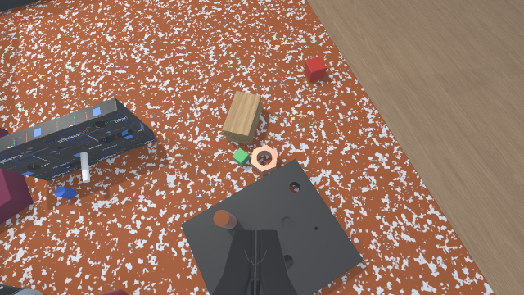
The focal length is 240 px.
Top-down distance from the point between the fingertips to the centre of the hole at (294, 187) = 8.3 cm
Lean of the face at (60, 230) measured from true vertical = 90 deg
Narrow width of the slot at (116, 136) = 1.6 cm
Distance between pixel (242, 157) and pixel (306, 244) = 15.4 cm
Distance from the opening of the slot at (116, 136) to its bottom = 1.0 cm
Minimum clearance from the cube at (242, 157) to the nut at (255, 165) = 0.6 cm
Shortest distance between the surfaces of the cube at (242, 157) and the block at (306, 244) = 3.7 cm
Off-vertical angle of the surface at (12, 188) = 0 deg
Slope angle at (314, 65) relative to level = 0 deg
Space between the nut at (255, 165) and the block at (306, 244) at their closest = 0.5 cm
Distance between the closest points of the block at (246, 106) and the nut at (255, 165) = 1.7 cm
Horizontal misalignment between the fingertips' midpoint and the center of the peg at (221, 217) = 6.3 cm
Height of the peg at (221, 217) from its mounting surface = 5.5 cm
